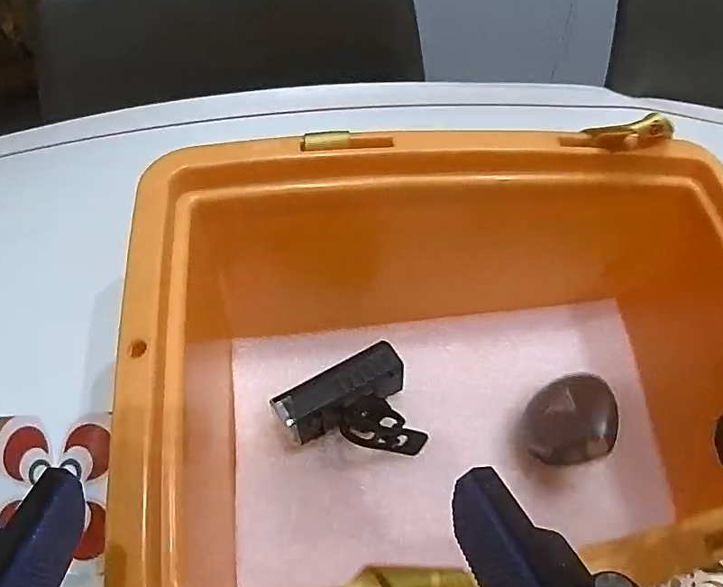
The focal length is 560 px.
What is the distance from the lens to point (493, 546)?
3.69 inches

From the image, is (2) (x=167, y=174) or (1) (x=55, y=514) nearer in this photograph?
(1) (x=55, y=514)

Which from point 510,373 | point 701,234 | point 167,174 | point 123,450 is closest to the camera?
point 123,450

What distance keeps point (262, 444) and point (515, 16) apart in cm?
88.0

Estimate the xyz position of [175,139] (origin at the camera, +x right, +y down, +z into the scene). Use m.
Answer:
(-0.155, -0.134, 0.443)

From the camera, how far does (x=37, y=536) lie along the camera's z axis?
8.0cm

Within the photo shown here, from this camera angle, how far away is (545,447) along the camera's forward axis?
0.927ft

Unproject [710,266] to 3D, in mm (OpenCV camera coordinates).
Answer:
(188, -17, 254)

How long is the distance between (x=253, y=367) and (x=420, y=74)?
0.379 m

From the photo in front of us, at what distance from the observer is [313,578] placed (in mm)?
256

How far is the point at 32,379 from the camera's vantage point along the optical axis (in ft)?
1.027

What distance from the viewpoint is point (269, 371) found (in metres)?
0.317

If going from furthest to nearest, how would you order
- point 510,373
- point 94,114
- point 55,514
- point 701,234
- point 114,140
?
point 94,114
point 114,140
point 510,373
point 701,234
point 55,514

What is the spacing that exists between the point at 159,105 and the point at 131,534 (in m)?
0.427

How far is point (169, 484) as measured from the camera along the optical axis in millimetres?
161

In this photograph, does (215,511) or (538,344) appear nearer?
(215,511)

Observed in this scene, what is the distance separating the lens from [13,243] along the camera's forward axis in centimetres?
37.4

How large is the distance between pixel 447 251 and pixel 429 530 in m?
0.146

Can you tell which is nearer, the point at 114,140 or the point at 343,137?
the point at 343,137

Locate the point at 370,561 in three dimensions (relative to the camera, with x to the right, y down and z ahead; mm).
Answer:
(9, 137, 262)

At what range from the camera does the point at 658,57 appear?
0.511 metres

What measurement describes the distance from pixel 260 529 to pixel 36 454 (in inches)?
5.88

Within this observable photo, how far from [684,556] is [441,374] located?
192 millimetres
